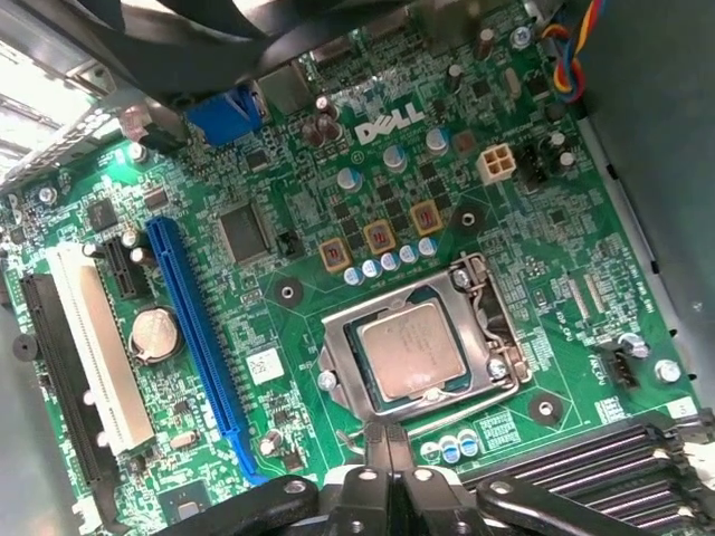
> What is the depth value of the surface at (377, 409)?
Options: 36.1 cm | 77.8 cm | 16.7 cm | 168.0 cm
16.7 cm
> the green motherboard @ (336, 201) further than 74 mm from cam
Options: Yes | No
Yes
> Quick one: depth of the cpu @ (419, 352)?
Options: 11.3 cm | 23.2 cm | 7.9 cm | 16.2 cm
16.2 cm
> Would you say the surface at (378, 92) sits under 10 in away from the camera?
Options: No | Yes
Yes
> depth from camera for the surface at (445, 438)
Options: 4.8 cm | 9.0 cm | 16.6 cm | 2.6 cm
16.6 cm
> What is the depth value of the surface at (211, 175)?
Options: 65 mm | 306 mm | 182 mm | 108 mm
182 mm
